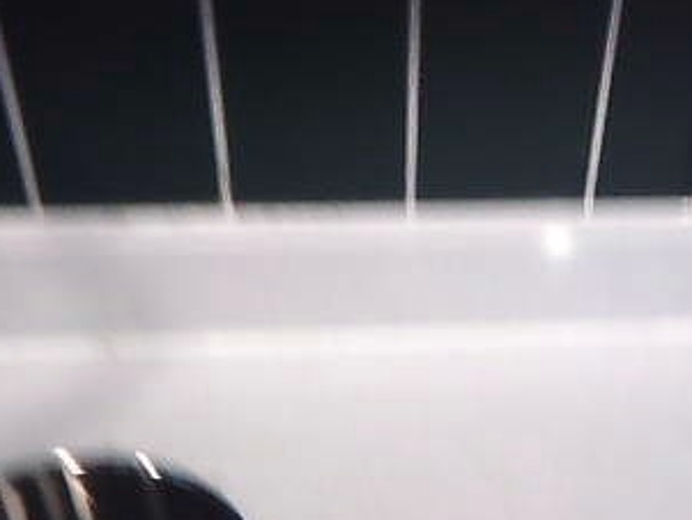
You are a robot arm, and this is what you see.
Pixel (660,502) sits 0.380m from the camera.
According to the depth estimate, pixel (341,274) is 0.448m from the camera.
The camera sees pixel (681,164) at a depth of 0.441m.
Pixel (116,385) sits 0.438m from the camera.
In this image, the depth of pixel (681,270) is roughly 0.453m.
